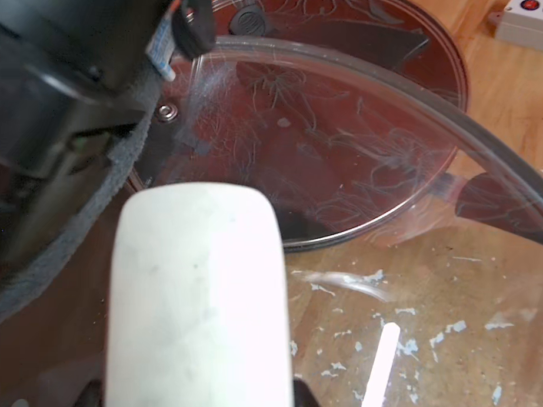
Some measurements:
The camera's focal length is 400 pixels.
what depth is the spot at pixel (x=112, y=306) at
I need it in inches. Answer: 3.1 in.
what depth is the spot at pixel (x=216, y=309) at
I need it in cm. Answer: 8.2 cm.
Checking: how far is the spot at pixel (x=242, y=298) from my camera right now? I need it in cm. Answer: 8.4 cm.
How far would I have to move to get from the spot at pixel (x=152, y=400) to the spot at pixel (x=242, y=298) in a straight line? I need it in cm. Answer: 2.5 cm.
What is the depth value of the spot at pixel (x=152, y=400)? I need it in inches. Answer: 2.9 in.
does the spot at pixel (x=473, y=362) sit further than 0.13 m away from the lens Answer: Yes.
